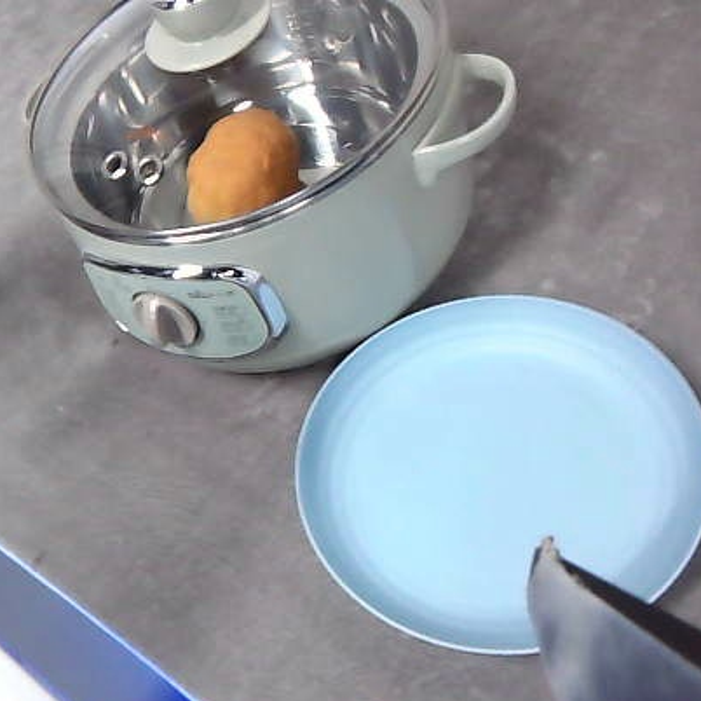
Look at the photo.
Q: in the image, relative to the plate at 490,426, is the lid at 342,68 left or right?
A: Left
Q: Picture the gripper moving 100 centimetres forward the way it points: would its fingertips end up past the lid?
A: Yes
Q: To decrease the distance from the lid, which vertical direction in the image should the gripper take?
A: Up
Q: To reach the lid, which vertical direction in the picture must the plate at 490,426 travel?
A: Up
